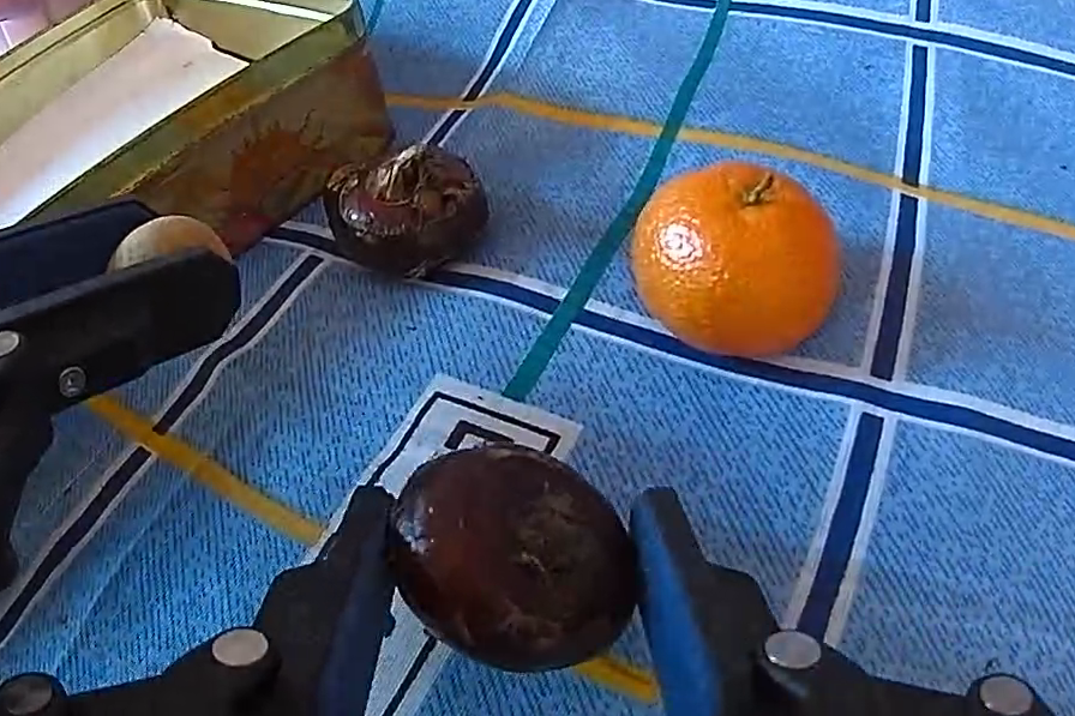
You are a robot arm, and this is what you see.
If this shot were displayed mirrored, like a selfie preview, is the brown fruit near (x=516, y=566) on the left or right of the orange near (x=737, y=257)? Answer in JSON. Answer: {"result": "right"}
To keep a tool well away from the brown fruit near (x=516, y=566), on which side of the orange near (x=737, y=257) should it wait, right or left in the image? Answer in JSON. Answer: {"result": "right"}
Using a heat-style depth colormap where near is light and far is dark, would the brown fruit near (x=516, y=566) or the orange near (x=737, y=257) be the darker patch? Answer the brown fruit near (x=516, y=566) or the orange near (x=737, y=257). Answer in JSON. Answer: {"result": "the orange"}
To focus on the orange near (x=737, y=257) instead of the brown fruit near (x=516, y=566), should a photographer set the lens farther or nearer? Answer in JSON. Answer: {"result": "farther"}
